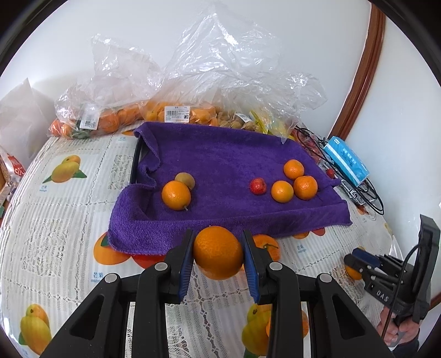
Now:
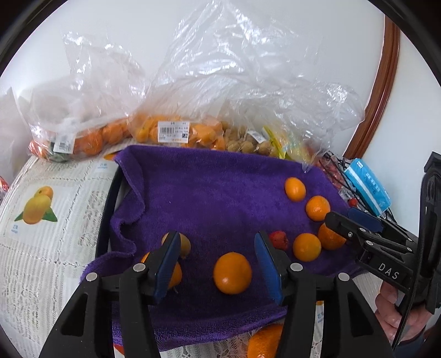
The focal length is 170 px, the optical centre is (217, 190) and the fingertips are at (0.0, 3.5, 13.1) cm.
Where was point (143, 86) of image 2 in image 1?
[158, 78]
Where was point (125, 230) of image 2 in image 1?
[148, 173]
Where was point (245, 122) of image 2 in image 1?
[234, 106]
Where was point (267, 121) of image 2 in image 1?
[252, 105]
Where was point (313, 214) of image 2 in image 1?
[289, 173]
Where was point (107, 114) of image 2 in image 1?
[124, 100]
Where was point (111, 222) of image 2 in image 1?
[138, 167]
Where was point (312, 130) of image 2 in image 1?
[285, 108]
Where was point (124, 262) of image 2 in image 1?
[147, 192]
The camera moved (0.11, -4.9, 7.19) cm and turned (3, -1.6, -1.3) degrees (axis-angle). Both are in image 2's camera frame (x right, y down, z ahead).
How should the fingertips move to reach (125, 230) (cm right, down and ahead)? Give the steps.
Match in image 1: (148, 173)
Lens distortion: too large to triangulate
Depth by eye ≈ 13.7 cm
Right of the camera ≈ -8.5 cm
Down from the camera ≈ 3.6 cm
Offset = (right, down, depth) − fingertips = (-8.5, 3.6, 13.7) − (0.0, 3.5, 13.1) = (-8.5, 0.1, 0.6) cm
Between the fingers? no
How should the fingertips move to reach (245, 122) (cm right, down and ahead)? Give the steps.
Match in image 1: (234, 106)
Lens distortion: small
Without the rotation = (234, 106) rotated by (-3, 1.6, 1.3) degrees = (240, 117)
Parallax in x = 240 − 245 = -5 px, too small to triangulate
Depth by eye ≈ 29.2 cm
Right of the camera ≈ 5.1 cm
Down from the camera ≈ -12.7 cm
Offset = (right, down, depth) − fingertips = (5.1, -12.7, 29.2) − (0.0, 3.5, 13.1) = (5.1, -16.2, 16.1) cm
Between the fingers? no
